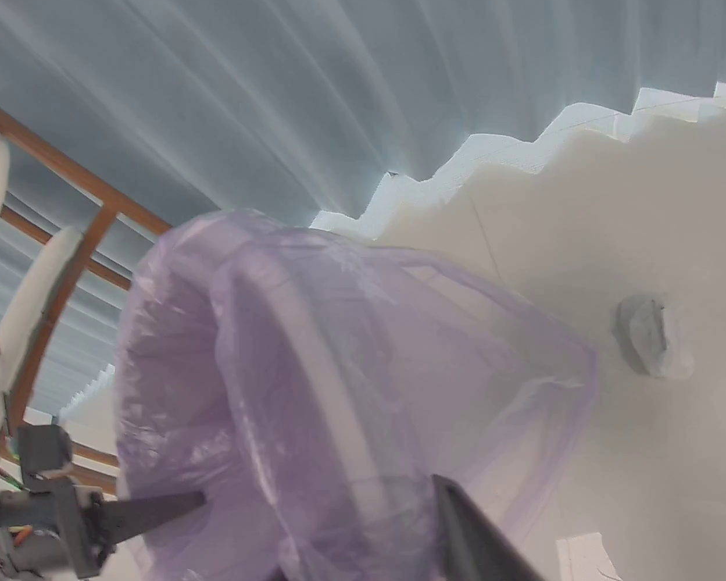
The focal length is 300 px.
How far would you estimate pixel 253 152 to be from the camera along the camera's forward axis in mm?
571

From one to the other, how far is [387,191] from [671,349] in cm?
58.1

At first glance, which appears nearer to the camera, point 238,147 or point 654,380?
point 654,380

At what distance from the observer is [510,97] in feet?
1.470

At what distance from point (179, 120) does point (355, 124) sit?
0.312m

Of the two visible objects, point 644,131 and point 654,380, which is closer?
point 654,380

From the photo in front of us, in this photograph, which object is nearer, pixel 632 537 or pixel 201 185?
pixel 632 537

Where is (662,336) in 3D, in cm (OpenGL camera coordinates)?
(27.6, -3.3, -19.4)

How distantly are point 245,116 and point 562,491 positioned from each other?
76.0 centimetres

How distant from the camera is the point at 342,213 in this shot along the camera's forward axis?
26.57 inches

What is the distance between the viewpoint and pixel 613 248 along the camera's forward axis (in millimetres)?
341

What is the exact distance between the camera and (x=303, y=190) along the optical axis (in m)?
0.665

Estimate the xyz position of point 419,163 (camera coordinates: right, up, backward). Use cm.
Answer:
(10.0, 24.0, -54.6)

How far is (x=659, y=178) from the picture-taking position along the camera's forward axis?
1.104 ft

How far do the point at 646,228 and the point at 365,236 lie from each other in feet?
1.647

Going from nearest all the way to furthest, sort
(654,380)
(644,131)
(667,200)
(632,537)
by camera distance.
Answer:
(632,537), (654,380), (667,200), (644,131)

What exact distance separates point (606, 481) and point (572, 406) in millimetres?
93

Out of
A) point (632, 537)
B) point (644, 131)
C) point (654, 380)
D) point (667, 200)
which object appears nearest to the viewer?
point (632, 537)

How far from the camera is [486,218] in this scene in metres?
0.478

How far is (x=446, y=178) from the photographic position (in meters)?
0.578

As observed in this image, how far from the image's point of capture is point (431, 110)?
46.8 cm

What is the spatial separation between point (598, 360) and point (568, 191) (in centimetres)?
29.1

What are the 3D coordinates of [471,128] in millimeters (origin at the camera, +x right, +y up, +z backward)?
(202, 325, -539)
